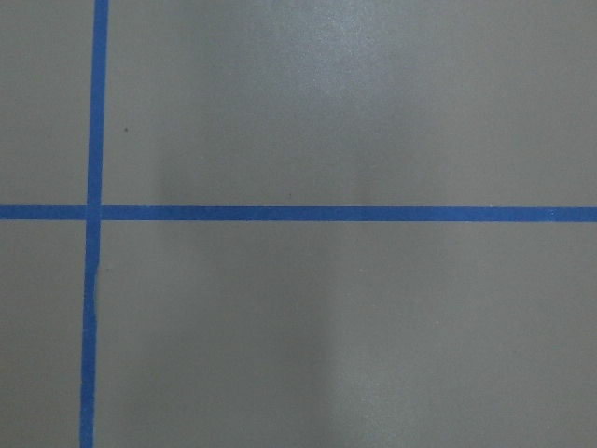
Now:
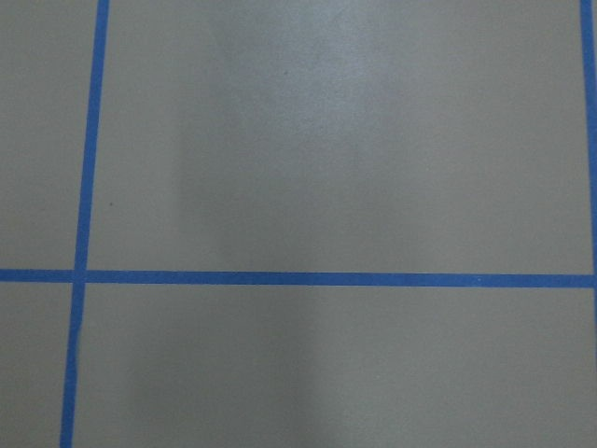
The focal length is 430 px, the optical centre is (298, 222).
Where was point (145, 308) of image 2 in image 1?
[169, 247]
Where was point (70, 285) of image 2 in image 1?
[84, 222]
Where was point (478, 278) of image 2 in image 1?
[550, 209]
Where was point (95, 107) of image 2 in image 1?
[103, 17]
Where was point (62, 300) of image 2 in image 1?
[76, 239]
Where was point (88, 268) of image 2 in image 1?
[102, 203]
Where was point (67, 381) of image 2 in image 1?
[86, 328]
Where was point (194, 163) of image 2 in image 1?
[220, 81]
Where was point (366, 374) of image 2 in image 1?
[420, 318]
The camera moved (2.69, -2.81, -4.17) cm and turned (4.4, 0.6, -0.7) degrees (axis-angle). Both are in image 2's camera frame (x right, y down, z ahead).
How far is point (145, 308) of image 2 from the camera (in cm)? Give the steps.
Same point in image 1: (169, 247)
Lens distortion: small
Corrected for the turn = (169, 247) rotated by (-4.4, -0.6, 0.7) degrees = (163, 279)
Shift in y = 279 - 308 = -29 px
Pixels from centre = 279 - 222 = 57 px
Depth = (focal length · move down - pixels from centre · move ahead) / shift = (430 · (-2.81) - 57 · (-4.17)) / (-29) = (-1208.3 - (-237.69)) / (-29) = -970.61 / (-29) = 33.5 cm
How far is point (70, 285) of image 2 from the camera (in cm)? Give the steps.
Same point in image 1: (84, 222)
Lens distortion: small
Corrected for the turn = (84, 222) rotated by (-4.4, -0.6, 0.7) degrees = (78, 253)
Shift in y = 253 - 285 = -32 px
Pixels from centre = 253 - 222 = 31 px
Depth = (focal length · move down - pixels from centre · move ahead) / shift = (430 · (-2.81) - 31 · (-4.17)) / (-32) = (-1208.3 - (-129.27)) / (-32) = -1079.03 / (-32) = 33.7 cm
